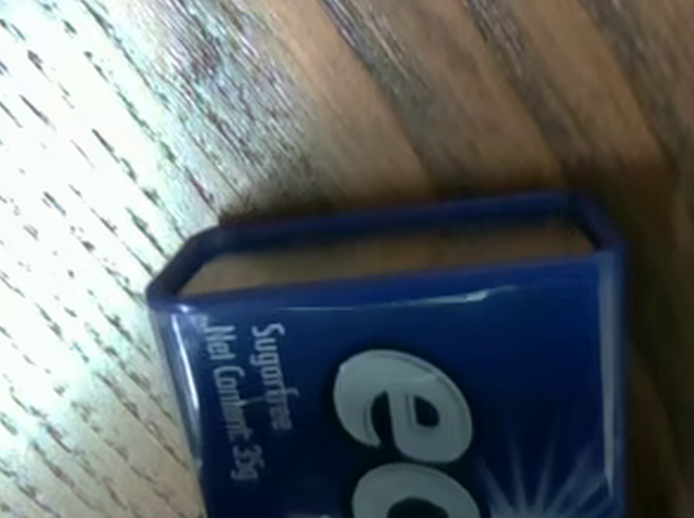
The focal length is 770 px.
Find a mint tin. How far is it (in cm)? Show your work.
Pixel: (429, 452)
Edge pixels: (194, 457), (621, 452)
Size in pixels = sqrt((621 - 194)^2 + (457 - 452)^2) = 427 px
True size ≈ 3.7 cm
Distance = focal length * true size / size in pixels = 770 * 3.7 / 427 = 6.7 cm
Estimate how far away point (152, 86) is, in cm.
7.5
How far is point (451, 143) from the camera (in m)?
0.08
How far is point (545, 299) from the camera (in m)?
0.06
